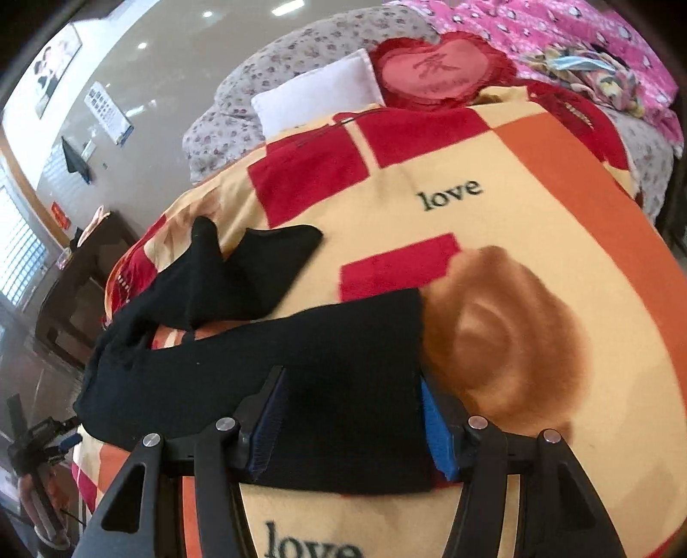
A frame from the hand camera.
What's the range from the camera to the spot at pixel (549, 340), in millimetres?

104

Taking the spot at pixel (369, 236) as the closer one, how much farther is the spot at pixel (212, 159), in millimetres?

609

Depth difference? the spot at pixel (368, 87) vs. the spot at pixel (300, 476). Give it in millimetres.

468

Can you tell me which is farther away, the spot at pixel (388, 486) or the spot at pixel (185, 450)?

spot at pixel (388, 486)

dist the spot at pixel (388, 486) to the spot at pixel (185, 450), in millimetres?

84

